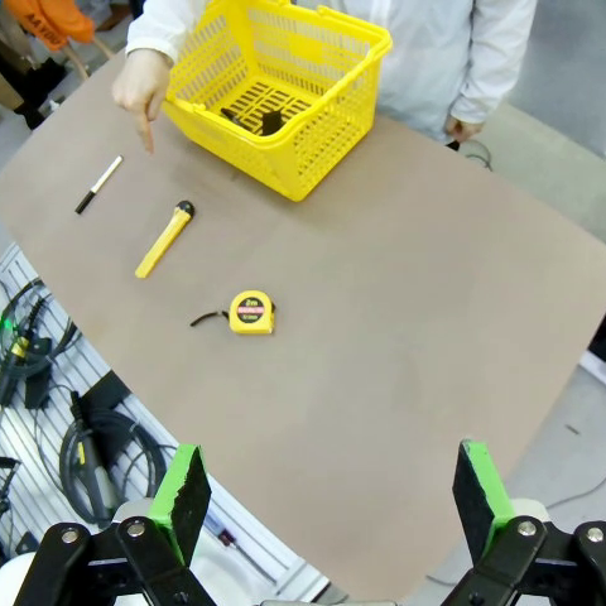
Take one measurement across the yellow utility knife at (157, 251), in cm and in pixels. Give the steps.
True span: about 14.2 cm
Edge pixels: (140, 278), (190, 203)
Apparent span = sqrt((190 - 140)^2 + (278 - 203)^2) = 90 px
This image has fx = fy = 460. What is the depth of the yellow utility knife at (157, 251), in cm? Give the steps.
Depth = focal length * true span / apparent span = 460 * 14.2 / 90 = 72.6 cm
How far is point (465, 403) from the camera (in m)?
0.549
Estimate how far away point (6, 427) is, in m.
0.795
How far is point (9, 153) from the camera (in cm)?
218.1
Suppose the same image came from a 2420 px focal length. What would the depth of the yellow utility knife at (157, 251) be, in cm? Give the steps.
Depth = focal length * true span / apparent span = 2420 * 14.2 / 90 = 381.8 cm
